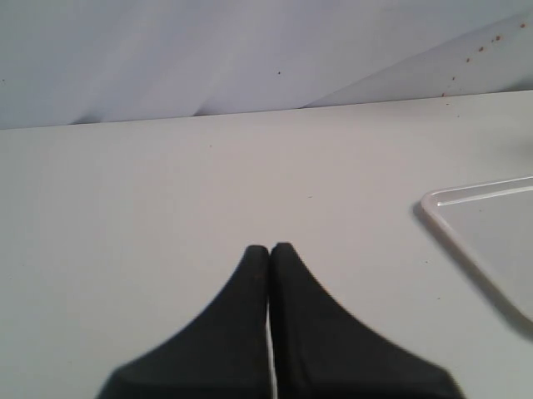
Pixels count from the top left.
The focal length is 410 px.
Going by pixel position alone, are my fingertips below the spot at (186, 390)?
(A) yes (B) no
B
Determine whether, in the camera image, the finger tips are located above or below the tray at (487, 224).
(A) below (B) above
A
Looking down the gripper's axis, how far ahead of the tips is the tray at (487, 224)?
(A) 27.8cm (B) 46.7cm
A
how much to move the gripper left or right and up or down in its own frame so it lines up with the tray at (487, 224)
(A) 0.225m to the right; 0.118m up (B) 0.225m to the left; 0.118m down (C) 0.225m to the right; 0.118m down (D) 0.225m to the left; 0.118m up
C
